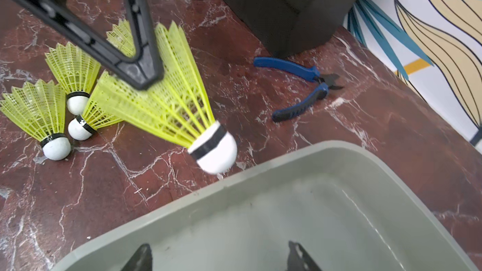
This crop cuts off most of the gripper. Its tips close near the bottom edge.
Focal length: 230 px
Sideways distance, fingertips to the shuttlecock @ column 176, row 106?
For the fingers to line up with the shuttlecock @ column 176, row 106, the hand should shift 1.0 in left.
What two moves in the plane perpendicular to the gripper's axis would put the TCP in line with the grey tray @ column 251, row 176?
To line the gripper up with the grey tray @ column 251, row 176 in its own frame, it should move 1.2 in right and 2.1 in down.
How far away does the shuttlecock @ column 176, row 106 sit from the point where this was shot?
The distance from the camera to the shuttlecock @ column 176, row 106 is 5.0 in.
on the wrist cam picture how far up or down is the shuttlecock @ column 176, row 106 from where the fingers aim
The up/down move of the end effector in its own frame that lines it up with the shuttlecock @ column 176, row 106 is 1.5 in up.
